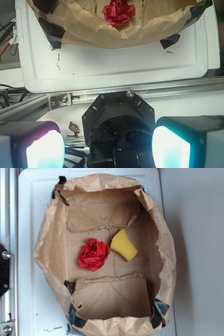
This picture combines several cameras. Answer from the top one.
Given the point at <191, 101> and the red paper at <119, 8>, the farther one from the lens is the point at <191, 101>.
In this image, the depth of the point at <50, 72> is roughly 25.8 centimetres.
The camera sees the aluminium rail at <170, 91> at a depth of 27.6 centimetres.
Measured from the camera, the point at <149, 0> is 26.8 centimetres away.
